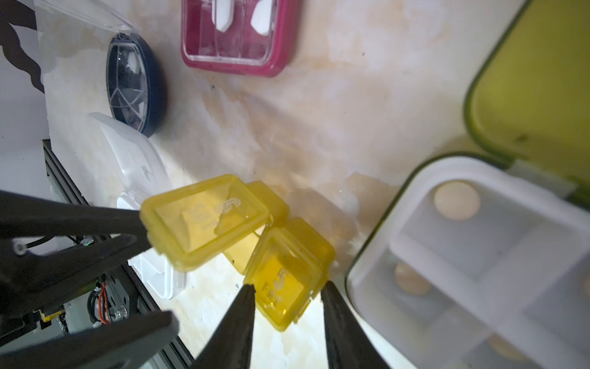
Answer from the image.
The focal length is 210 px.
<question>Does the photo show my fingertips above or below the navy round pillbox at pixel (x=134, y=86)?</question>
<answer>below</answer>
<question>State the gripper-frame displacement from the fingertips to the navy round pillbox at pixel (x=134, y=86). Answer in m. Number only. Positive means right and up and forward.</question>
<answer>-0.117, 0.077, 0.104</answer>
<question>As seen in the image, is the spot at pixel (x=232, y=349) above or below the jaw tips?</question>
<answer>below</answer>
